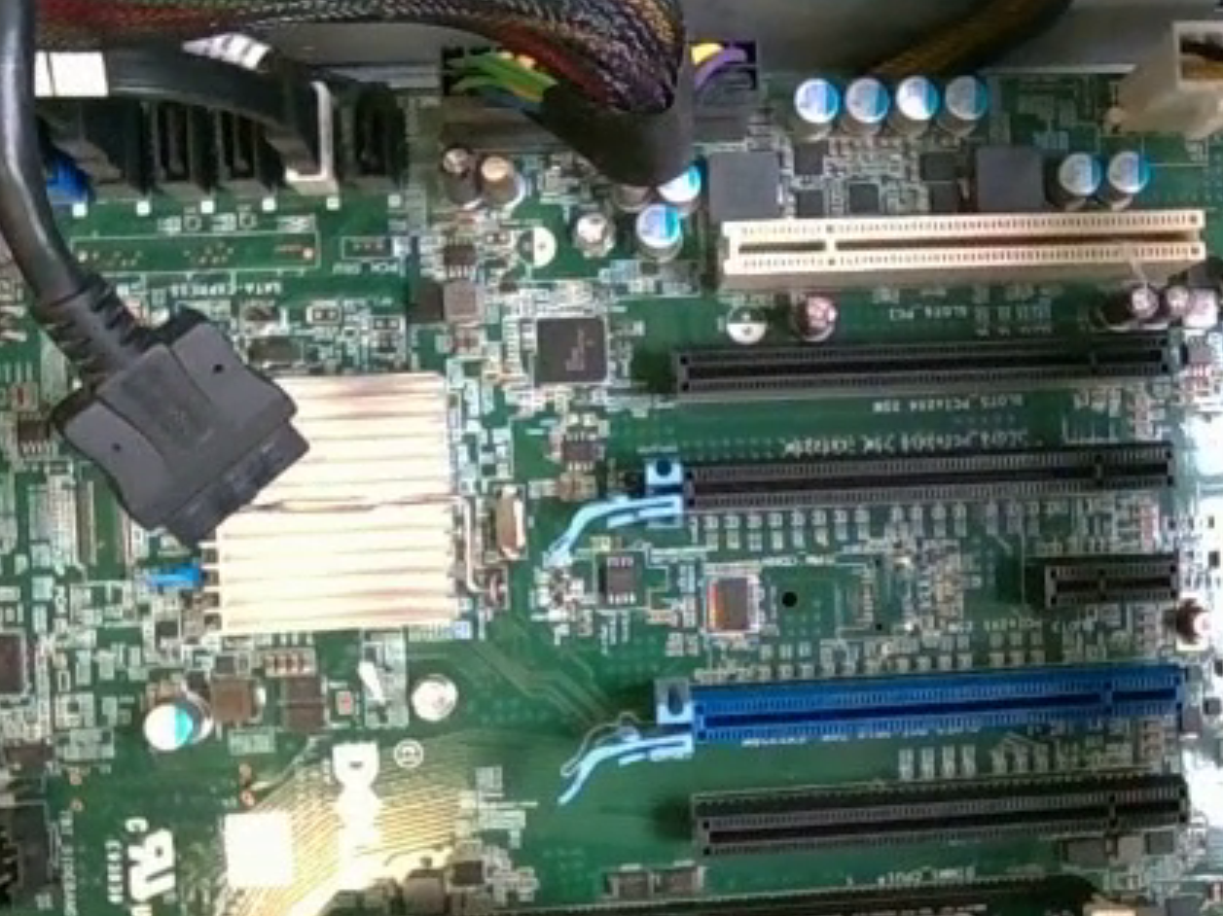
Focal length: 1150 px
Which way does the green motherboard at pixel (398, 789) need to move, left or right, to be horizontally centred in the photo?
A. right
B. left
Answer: A
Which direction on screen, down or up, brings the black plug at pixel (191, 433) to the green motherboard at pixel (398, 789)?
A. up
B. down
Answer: B
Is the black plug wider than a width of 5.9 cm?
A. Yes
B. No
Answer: B
